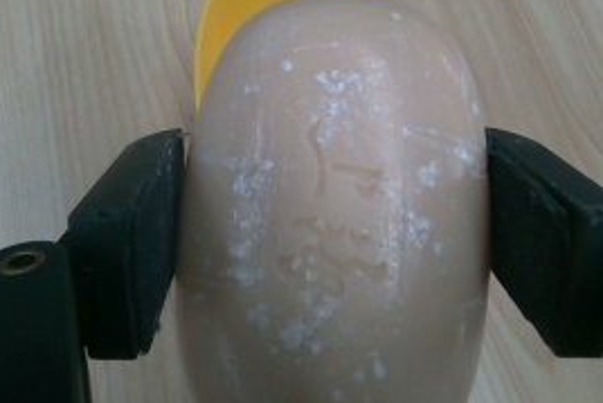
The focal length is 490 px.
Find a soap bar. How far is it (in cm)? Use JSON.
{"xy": [334, 239], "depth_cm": 7.1}
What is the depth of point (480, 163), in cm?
8.3
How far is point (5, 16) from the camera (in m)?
0.213
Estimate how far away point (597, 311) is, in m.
0.068
